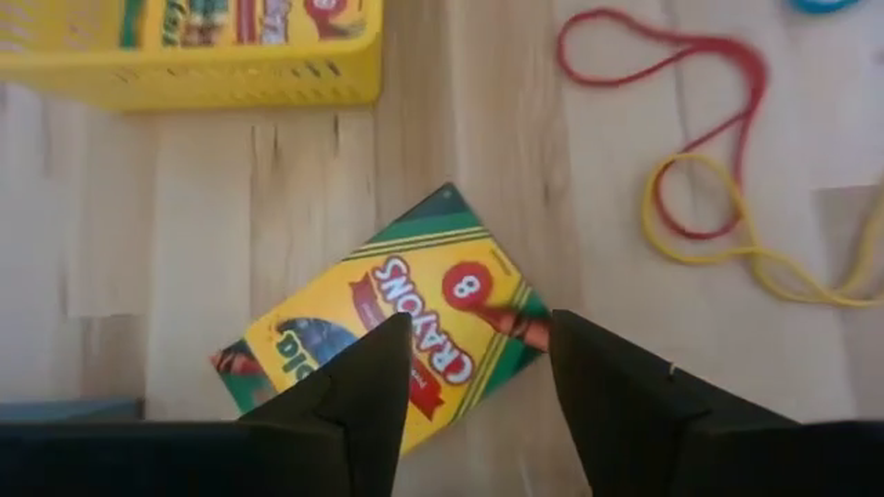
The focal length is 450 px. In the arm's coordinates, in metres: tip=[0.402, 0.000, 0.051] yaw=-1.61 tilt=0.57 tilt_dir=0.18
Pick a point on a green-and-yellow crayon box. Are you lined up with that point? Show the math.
Green-and-yellow crayon box: pixel (439, 307)
Spot straight below the gripper: (493, 335)
Gap right in the image ≈ -0.018 m
Gap up in the image ≈ 0.009 m
Image right, in the arm's axes = (cos(yaw), sin(yaw)) = (cos(-1.61), sin(-1.61)) = (-0.039, -0.999)
Image up, in the arm's axes = (-sin(yaw), cos(yaw)) = (0.999, -0.039)
Move = gap right * image right + gap up * image up = -0.018 * (-0.039, -0.999) + 0.009 * (0.999, -0.039) = (0.010, 0.018) m
Target = tip + move = (0.402, 0.000) + (0.010, 0.018) = (0.412, 0.018) m
Distance to move = sqrt(0.010^2 + 0.018^2) = 0.021 m
Lined up (within 0.02 m)? 0.021 >= 0.02, so no
